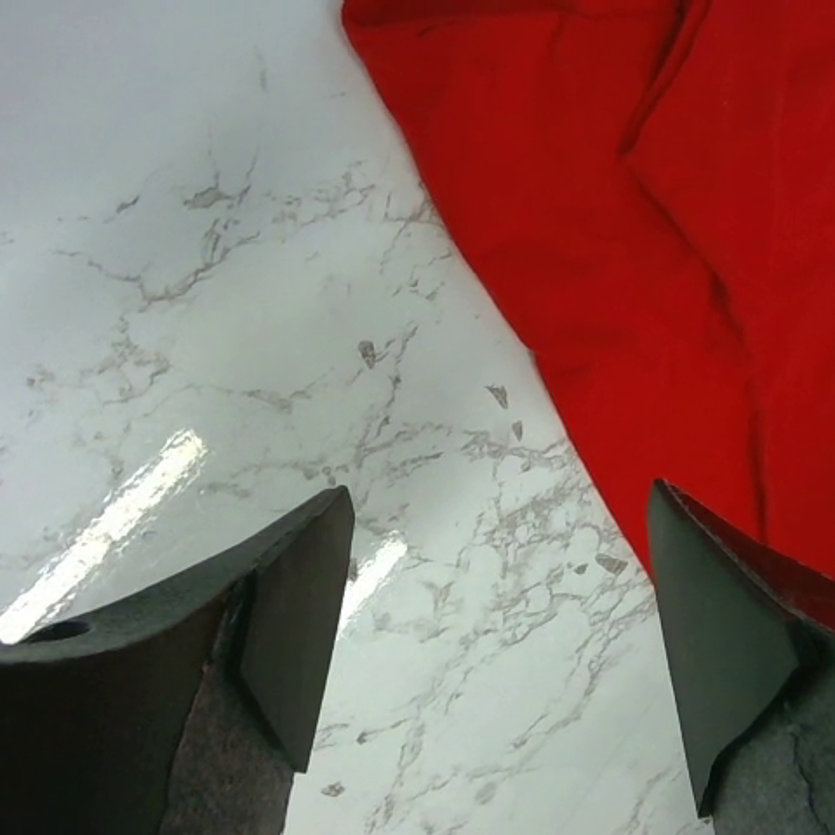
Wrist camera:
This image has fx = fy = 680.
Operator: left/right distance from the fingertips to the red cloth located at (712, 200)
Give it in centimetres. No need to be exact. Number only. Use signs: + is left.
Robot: -10
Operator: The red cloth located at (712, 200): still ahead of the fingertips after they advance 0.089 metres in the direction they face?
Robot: Yes.
